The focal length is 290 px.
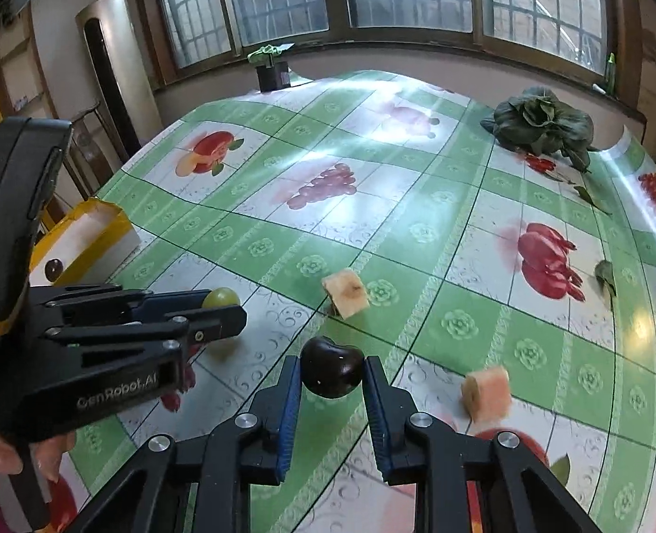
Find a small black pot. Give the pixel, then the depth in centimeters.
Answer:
(272,75), 44.2 centimeters

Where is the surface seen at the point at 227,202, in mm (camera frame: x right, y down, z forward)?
(-105, -69, 290)

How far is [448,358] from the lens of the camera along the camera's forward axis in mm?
144

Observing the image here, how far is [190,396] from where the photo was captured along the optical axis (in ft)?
0.473

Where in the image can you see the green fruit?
(224, 296)

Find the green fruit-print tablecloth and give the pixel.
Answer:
(418, 202)

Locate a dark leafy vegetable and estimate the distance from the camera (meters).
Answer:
[543,122], 0.278 meters

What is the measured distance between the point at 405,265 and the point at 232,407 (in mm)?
142

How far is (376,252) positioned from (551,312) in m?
0.134

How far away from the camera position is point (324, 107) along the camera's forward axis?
386 mm

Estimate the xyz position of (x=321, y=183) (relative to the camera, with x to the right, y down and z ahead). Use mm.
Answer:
(-6, -83, 285)

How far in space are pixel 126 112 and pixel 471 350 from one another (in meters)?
2.049

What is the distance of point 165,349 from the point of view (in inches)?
3.69

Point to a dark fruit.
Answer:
(53, 267)

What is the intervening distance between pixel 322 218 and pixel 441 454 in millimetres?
206

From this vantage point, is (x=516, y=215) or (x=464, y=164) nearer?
(x=516, y=215)

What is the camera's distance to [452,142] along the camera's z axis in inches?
13.41

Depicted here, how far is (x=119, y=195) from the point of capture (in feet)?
1.110

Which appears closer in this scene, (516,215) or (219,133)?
(516,215)

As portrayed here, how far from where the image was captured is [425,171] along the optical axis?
11.24 inches

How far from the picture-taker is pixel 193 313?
0.445 ft

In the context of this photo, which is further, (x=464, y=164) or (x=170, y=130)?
(x=170, y=130)
